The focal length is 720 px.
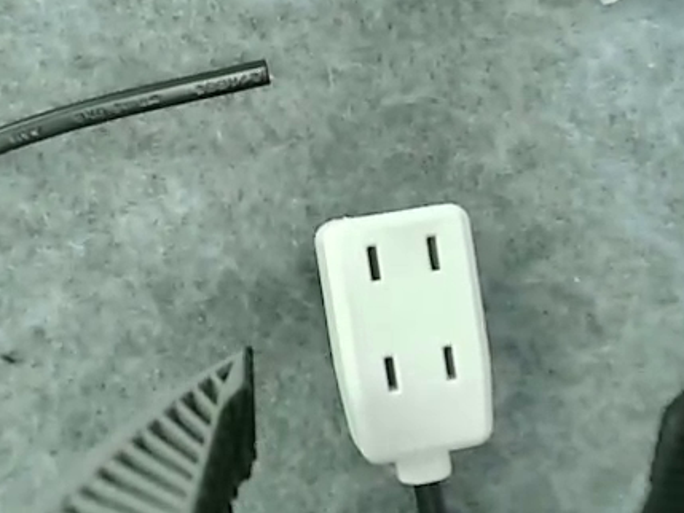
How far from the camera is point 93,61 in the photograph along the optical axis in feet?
0.53

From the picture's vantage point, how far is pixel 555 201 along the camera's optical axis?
17.2 cm

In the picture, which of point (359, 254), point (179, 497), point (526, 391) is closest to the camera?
point (179, 497)

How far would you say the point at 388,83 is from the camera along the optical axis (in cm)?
17.1

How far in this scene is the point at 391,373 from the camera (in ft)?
0.47

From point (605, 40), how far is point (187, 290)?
119mm

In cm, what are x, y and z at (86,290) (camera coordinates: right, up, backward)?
(-5.5, -0.7, -15.5)

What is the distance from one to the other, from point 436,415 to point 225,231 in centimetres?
6.1

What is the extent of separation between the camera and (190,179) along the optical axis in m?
0.16

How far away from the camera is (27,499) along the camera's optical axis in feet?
0.49

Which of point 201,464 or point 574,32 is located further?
point 574,32

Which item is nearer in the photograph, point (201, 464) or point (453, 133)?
point (201, 464)

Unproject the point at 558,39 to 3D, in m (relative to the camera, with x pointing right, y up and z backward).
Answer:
(0.053, 0.054, -0.178)

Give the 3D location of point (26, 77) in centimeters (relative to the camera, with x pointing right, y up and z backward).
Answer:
(-7.0, 4.0, -16.0)

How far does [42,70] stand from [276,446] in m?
0.10

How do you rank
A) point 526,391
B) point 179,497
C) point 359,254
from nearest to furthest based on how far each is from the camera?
point 179,497
point 359,254
point 526,391

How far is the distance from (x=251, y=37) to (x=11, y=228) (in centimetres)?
6.9

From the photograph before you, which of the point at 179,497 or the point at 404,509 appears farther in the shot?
the point at 404,509

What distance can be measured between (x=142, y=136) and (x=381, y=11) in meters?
0.06

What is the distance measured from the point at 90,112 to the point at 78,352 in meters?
0.05

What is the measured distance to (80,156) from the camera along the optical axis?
159 millimetres

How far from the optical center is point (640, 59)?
18.1cm

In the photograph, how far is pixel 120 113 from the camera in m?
0.16
